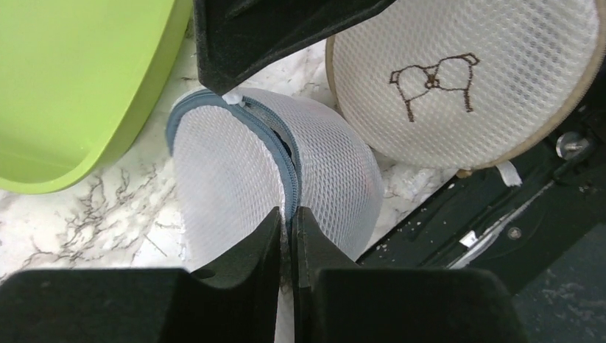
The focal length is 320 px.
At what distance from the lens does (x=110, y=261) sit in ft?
1.027

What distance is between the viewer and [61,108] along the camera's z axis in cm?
31.2

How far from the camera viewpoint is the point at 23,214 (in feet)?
1.033

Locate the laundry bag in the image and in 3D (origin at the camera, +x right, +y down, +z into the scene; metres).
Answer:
[226,163], at (-0.040, -0.004, 0.166)

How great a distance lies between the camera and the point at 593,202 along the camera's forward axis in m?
0.299

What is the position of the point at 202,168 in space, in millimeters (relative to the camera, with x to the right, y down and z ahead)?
(-56, -1, 179)

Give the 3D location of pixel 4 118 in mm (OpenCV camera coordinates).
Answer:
(-291, -51, 311)

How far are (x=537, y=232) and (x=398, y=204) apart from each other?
0.136 meters

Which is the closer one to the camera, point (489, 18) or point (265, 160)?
point (265, 160)

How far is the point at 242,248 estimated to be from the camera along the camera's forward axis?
9.3 cm

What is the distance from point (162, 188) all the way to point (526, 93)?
0.305 metres

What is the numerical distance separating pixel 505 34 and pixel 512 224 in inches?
7.76

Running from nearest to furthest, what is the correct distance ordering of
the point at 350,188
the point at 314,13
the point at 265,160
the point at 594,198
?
the point at 314,13 < the point at 265,160 < the point at 350,188 < the point at 594,198

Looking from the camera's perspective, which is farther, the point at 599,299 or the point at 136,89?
the point at 599,299

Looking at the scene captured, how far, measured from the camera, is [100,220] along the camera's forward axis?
31.3 centimetres

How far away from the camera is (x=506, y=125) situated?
0.202 meters

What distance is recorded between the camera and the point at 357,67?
0.752 feet

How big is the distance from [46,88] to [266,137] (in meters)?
0.295
